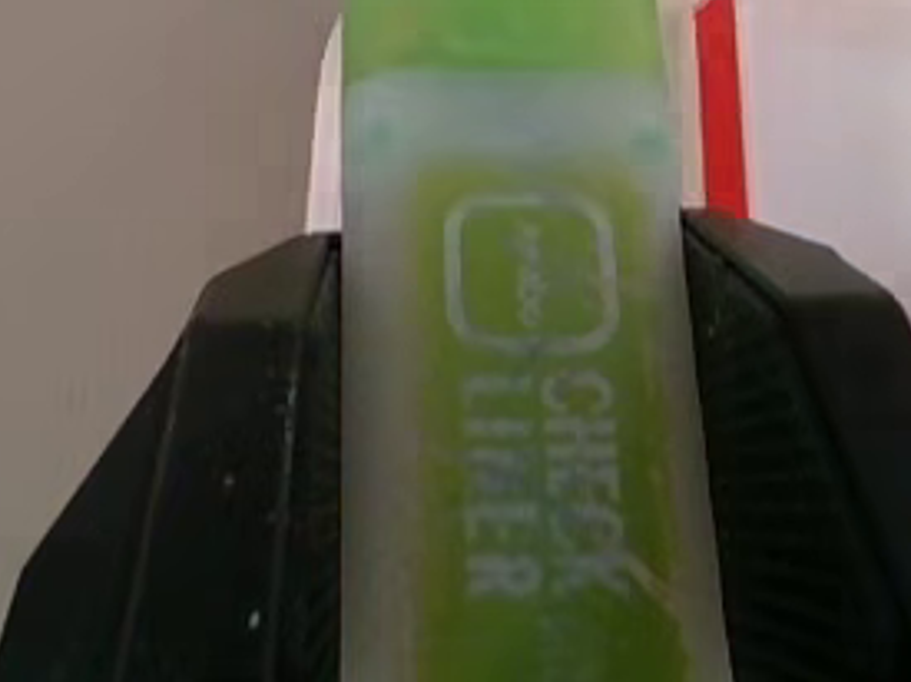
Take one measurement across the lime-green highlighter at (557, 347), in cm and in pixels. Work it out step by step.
Real size: about 2.2 cm
Edge pixels: (346, 347), (687, 347)
Apparent size = 687 - 346 = 341 px
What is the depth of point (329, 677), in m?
0.07
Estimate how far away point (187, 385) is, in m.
0.07
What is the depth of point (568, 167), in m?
0.09
